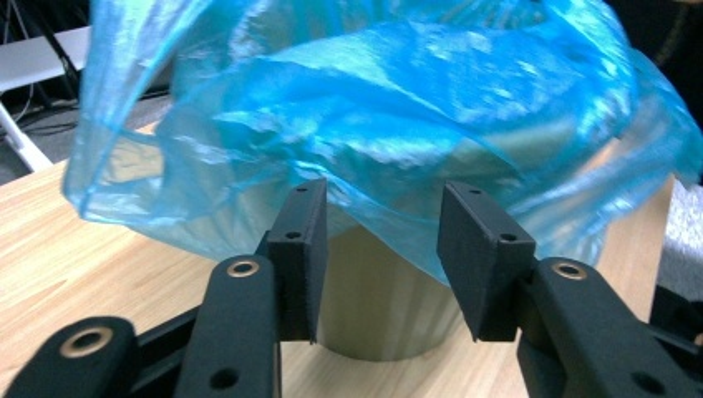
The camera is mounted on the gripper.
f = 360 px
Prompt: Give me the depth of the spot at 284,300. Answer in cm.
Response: 7.7 centimetres

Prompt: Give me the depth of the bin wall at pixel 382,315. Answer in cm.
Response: 20.9 centimetres

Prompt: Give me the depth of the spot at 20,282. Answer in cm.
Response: 30.9 centimetres

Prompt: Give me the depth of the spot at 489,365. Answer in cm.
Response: 25.7 centimetres

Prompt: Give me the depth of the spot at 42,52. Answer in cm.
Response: 142.3 centimetres

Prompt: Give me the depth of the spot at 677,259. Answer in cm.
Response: 102.6 centimetres

